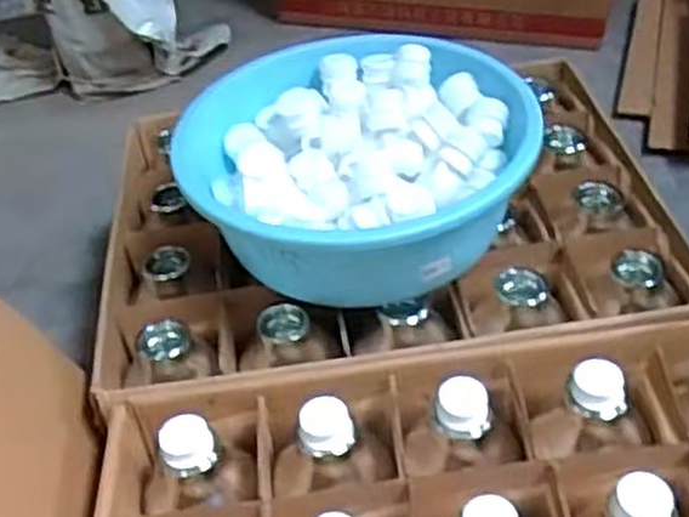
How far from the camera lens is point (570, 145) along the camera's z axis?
1.075m

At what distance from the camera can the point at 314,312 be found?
0.903 meters

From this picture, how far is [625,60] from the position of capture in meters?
1.694

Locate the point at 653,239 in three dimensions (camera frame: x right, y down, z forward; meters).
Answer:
(0.336, -0.020, 0.950)

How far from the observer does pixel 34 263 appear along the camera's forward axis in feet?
4.426

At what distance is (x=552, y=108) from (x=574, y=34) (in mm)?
661

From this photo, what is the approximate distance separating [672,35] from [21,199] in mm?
1241

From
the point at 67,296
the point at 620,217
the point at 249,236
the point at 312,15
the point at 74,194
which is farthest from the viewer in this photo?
the point at 312,15

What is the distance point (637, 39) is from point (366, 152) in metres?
1.029

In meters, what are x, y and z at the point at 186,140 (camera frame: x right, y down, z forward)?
(-0.160, -0.120, 0.902)

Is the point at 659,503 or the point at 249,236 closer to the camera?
the point at 659,503

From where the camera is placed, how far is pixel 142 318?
37.30 inches

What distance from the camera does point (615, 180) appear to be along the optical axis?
1.056 m

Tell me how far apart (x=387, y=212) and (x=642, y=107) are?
85.7cm

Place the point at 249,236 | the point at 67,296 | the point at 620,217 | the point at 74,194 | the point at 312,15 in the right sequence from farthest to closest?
1. the point at 312,15
2. the point at 74,194
3. the point at 67,296
4. the point at 620,217
5. the point at 249,236

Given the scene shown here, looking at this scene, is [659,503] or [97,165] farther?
[97,165]

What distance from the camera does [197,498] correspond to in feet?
2.548

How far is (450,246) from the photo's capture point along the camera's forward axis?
0.844 metres

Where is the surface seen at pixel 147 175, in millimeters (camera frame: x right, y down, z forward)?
(-258, -109, 1169)

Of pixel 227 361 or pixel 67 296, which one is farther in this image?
pixel 67 296

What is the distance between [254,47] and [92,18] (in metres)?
0.341

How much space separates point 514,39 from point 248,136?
0.955 metres

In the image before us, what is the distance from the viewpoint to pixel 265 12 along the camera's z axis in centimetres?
192.4
